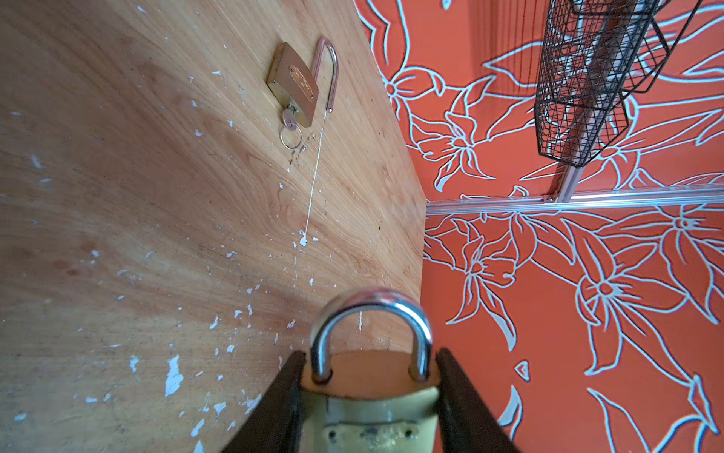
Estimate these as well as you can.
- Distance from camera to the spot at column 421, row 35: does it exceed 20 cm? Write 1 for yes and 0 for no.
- 1
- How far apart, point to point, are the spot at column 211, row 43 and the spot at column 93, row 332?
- 17.8 cm
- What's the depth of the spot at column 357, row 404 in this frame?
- 7.0 cm
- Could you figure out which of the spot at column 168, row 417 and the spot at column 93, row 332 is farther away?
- the spot at column 168, row 417
